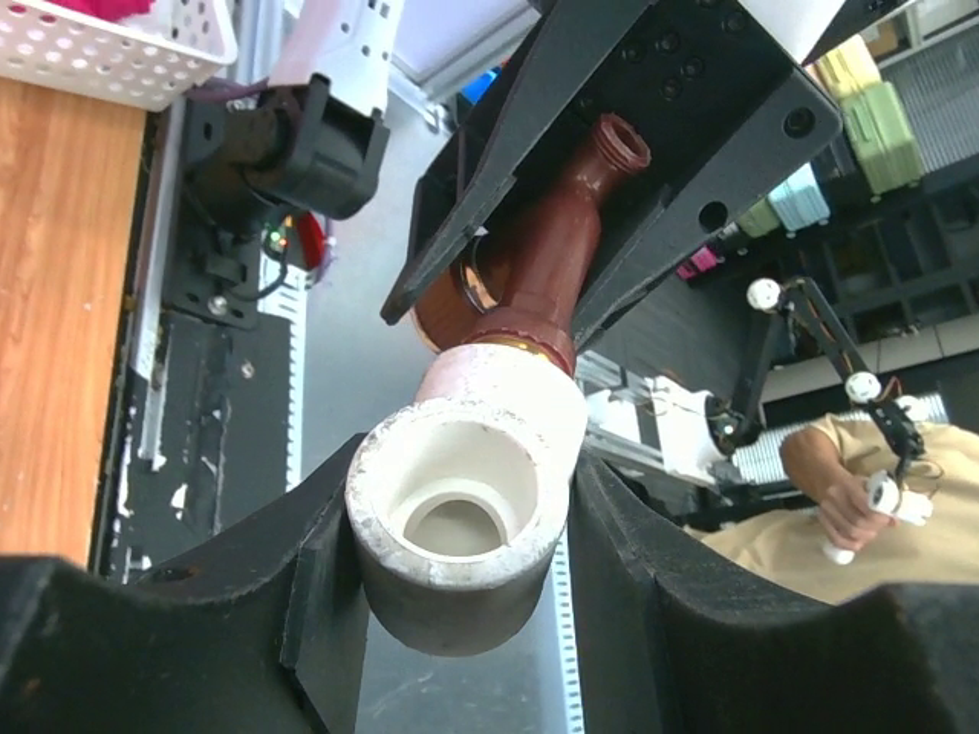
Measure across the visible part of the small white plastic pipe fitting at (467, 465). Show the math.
Actual size ≈ 5.7 cm
Opposite edges: (405, 642), (510, 347)
Apparent size = √((510 - 405)² + (642 - 347)²) = 313 px
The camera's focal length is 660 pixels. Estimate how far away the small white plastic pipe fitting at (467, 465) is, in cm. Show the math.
Depth = focal length × actual size / apparent size = 660 × 5.7 / 313 = 12.0 cm
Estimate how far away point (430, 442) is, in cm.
11.0
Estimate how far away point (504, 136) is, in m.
0.173
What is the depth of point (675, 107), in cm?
19.2
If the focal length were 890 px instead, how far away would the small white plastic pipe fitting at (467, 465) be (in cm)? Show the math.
Depth = focal length × actual size / apparent size = 890 × 5.7 / 313 = 16.2 cm
